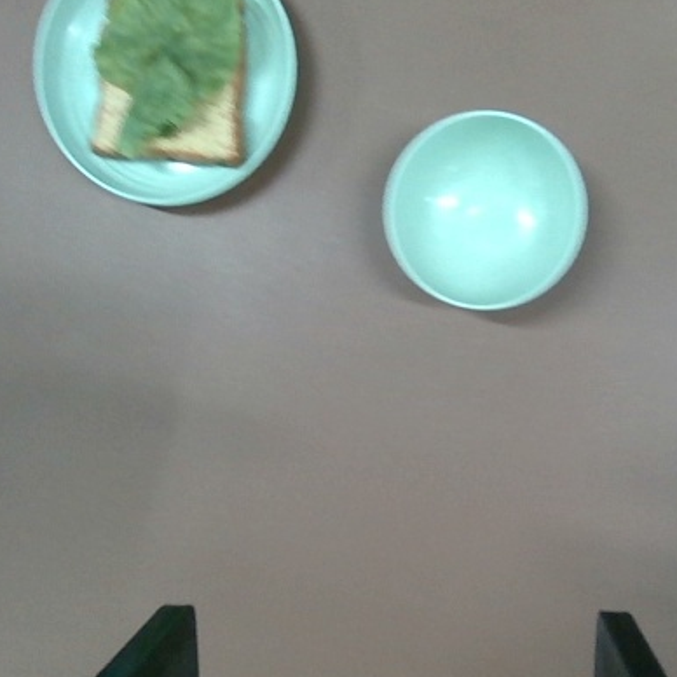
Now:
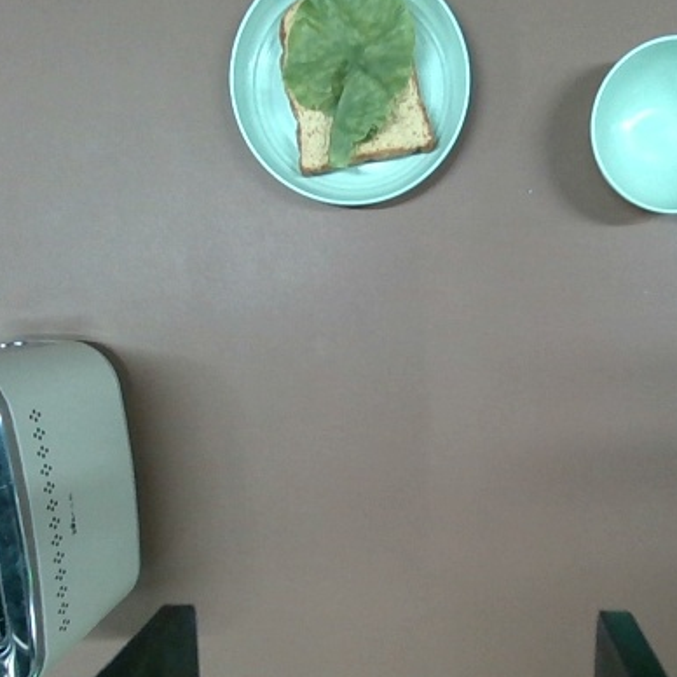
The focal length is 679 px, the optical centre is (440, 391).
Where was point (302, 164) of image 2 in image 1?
[94, 142]
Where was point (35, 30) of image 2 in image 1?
out of view
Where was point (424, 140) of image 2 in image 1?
[227, 153]
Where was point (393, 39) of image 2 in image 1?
[217, 36]
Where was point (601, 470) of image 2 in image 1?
[334, 566]
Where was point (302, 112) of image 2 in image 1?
[107, 87]
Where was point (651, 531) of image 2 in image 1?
[373, 652]
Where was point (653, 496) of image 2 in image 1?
[385, 613]
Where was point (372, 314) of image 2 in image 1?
[134, 323]
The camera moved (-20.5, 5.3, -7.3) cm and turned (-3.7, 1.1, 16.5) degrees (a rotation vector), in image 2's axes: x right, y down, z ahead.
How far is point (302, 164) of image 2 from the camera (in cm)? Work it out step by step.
Match in image 1: (94, 142)
Lens distortion: small
Without the rotation = (94, 142) rotated by (3.7, -1.1, -16.5) degrees = (5, 204)
Shift in x = 5 - 302 = -297 px
Pixels from centre = 5 - 440 = -435 px
Depth = (focal length × move right - pixels from centre × move ahead) / shift = (679 × (-20.5) - (-435) × (-7.3)) / (-297) = (-13919.5 - 3175.5) / (-297) = -17095 / (-297) = 57.6 cm
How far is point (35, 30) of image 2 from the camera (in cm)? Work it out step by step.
Match in image 1: out of view, so can't triangulate
Depth by eye ≈ 57.5 cm
